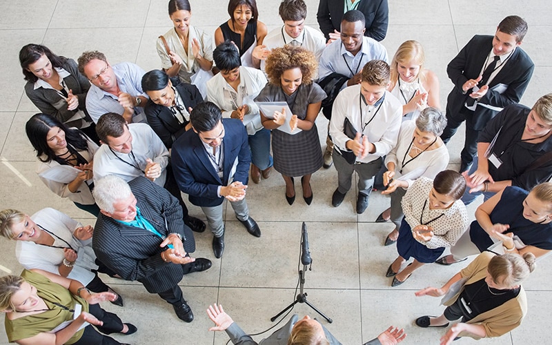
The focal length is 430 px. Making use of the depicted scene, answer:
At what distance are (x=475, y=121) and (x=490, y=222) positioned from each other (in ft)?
3.98

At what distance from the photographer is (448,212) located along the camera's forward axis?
287 cm

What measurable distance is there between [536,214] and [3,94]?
5.92m

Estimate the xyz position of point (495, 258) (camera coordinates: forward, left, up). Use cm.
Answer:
(252, -129, -50)

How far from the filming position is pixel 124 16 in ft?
19.9

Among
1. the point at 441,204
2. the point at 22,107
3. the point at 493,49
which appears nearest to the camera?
the point at 441,204

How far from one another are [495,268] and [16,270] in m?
4.13

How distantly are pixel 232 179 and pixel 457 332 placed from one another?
1.97 m

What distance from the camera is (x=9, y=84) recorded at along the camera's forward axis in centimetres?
553

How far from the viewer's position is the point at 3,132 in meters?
5.11

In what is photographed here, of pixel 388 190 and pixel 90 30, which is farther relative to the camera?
pixel 90 30

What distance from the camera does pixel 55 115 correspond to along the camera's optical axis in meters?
3.77

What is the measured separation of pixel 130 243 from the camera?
9.47ft

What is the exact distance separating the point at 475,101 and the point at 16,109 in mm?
5189

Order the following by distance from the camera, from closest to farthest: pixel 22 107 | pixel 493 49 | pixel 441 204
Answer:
pixel 441 204 → pixel 493 49 → pixel 22 107

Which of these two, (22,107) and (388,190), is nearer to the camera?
(388,190)

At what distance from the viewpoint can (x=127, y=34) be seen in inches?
231

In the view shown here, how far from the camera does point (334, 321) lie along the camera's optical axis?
368 cm

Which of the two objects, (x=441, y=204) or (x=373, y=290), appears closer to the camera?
(x=441, y=204)

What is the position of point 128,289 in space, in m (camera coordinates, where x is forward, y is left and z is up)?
(3.96, 1.36, -1.08)

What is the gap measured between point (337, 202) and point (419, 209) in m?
1.33

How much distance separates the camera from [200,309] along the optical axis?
12.6 ft

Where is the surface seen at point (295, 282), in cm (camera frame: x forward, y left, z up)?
(389, -18, -100)
